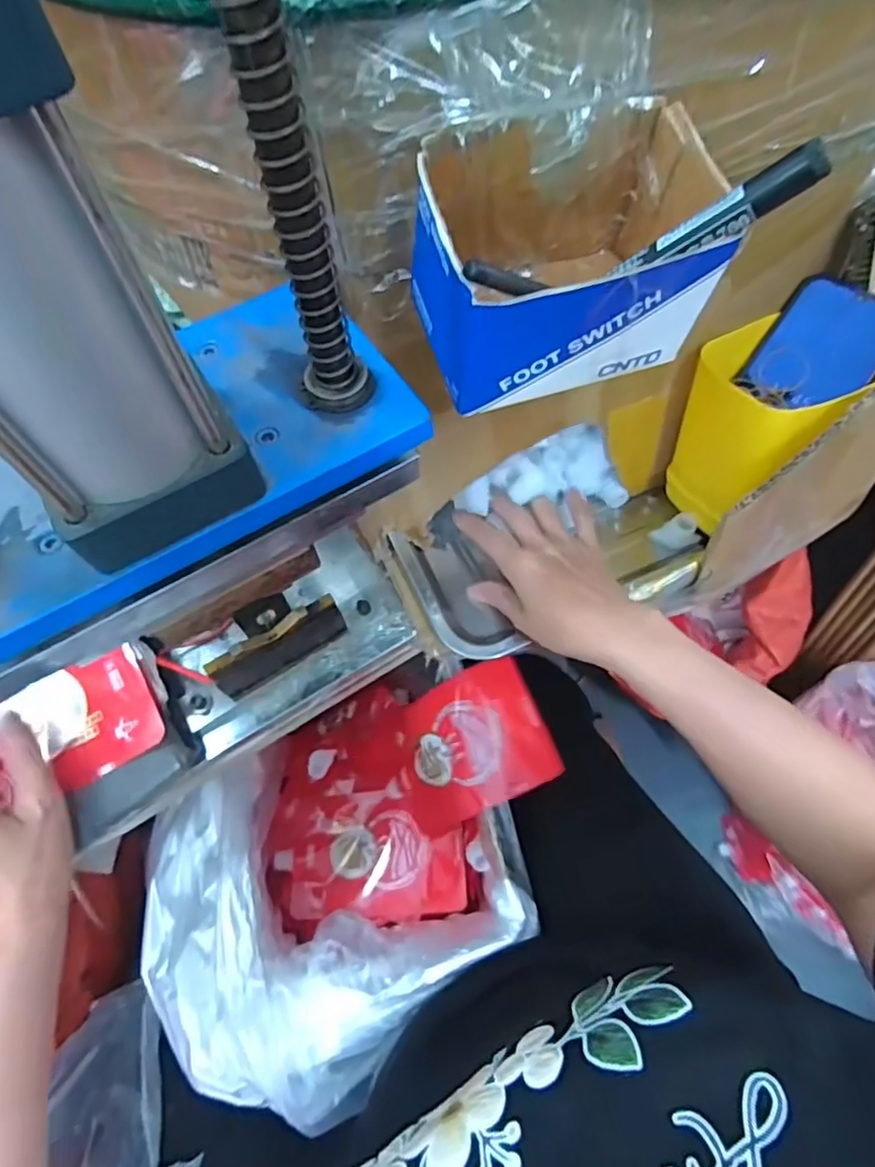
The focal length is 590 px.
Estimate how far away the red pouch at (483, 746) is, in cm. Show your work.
Edges: (411, 808), (553, 739)
Physical size: about 14.5 cm
Size in pixels = sqrt((553 - 411)^2 + (808 - 739)^2) = 158 px
Distance = focal length * physical size / size in pixels = 590 * 14.5 / 158 = 54.1 cm
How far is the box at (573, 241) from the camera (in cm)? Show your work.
Edges: (419, 319), (744, 232)
Physical size: about 15.6 cm
Size in pixels = sqrt((744 - 419)^2 + (319 - 232)^2) = 336 px
Distance = focal length * physical size / size in pixels = 590 * 15.6 / 336 = 27.4 cm
